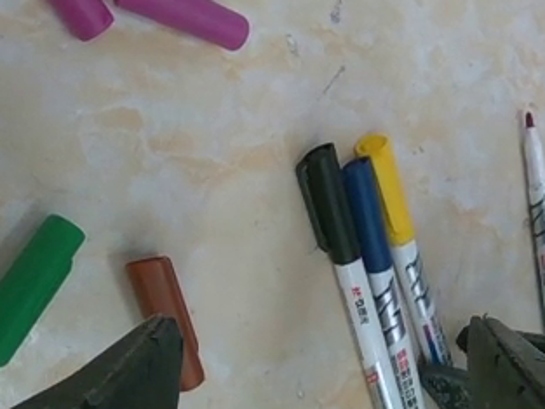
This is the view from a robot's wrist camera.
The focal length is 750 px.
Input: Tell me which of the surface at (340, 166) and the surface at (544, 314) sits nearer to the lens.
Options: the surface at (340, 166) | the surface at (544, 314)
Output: the surface at (340, 166)
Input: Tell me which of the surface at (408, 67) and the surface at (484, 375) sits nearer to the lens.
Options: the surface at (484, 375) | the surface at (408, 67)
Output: the surface at (484, 375)
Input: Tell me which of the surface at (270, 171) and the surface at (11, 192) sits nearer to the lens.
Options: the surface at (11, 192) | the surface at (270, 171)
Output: the surface at (11, 192)
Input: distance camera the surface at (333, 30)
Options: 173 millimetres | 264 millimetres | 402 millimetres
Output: 264 millimetres
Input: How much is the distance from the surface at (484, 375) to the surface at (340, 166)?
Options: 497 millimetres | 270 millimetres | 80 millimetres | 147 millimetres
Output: 147 millimetres
